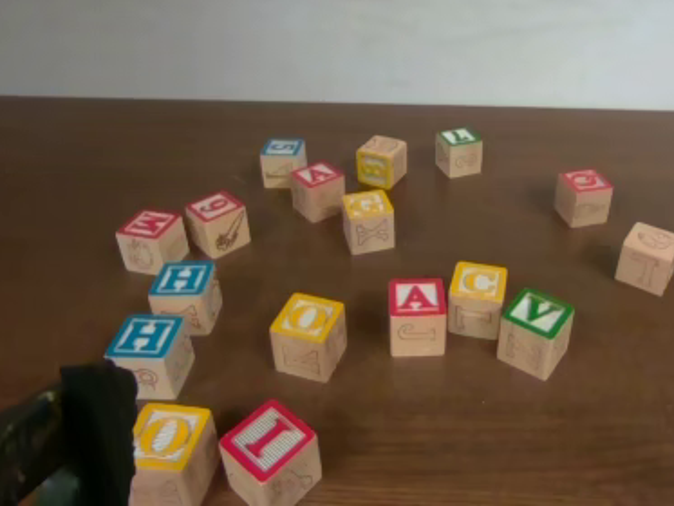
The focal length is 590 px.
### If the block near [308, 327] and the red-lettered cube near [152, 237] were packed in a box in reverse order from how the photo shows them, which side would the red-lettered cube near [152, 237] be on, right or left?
right

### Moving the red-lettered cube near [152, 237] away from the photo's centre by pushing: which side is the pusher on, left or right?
right

